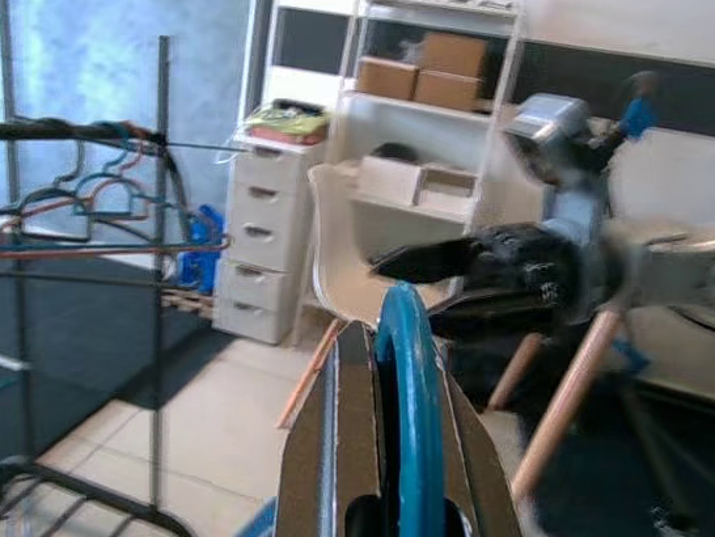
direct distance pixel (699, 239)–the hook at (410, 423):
34.5 centimeters
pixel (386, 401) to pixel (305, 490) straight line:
2.1 centimeters
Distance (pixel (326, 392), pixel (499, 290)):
24.1 centimeters
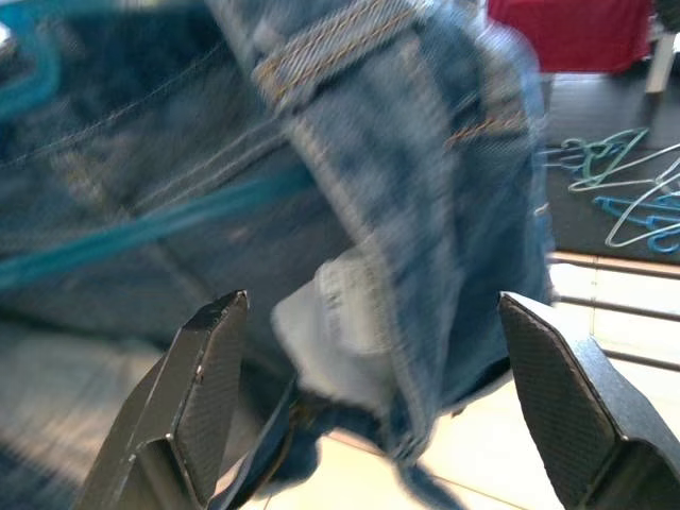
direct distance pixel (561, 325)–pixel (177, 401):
7.2 centimeters
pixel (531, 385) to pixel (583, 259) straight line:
101.8 centimeters
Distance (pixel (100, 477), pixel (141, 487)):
0.6 centimeters
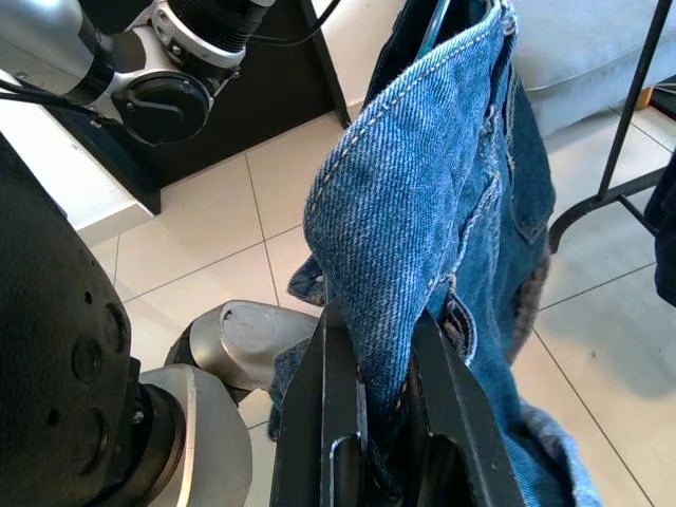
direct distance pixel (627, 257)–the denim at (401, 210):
105.7 centimeters
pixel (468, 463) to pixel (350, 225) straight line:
3.9 centimeters
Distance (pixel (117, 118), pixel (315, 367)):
31.1 centimeters
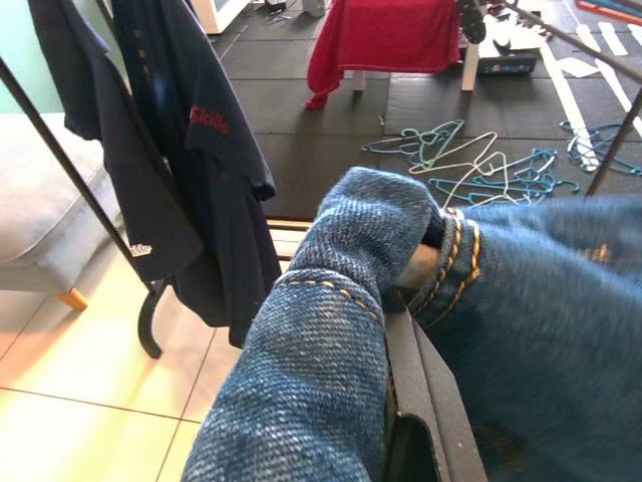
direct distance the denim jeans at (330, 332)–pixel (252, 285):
58.6 centimeters
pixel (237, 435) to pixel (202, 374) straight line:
95.5 centimeters
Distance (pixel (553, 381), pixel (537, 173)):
125.0 centimeters
